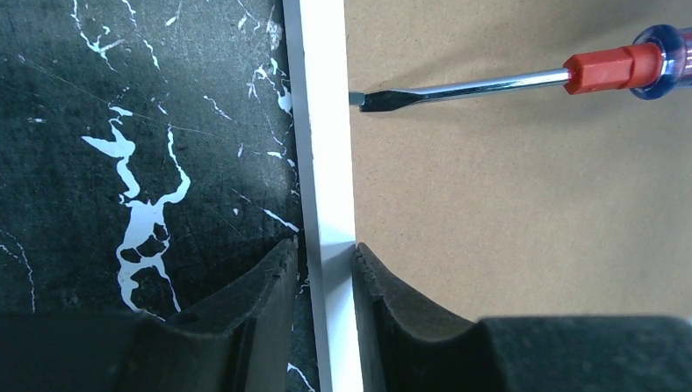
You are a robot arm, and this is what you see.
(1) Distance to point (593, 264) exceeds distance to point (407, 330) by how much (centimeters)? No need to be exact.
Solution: roughly 19 centimetres
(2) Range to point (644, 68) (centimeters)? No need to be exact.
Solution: roughly 13 centimetres
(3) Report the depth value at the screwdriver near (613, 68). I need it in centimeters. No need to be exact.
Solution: roughly 13 centimetres
